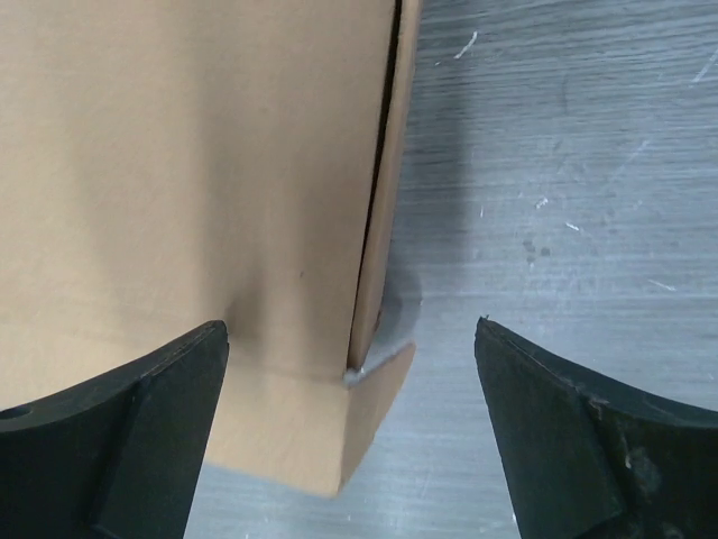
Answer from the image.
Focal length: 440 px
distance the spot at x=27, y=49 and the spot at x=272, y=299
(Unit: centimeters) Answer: 11.2 centimetres
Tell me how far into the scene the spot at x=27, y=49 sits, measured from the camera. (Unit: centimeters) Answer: 14.1 centimetres
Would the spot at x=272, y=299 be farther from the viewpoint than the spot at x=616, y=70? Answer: no
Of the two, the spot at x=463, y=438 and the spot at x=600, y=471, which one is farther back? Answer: the spot at x=463, y=438
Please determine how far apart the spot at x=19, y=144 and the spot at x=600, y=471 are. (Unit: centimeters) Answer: 19.0 centimetres
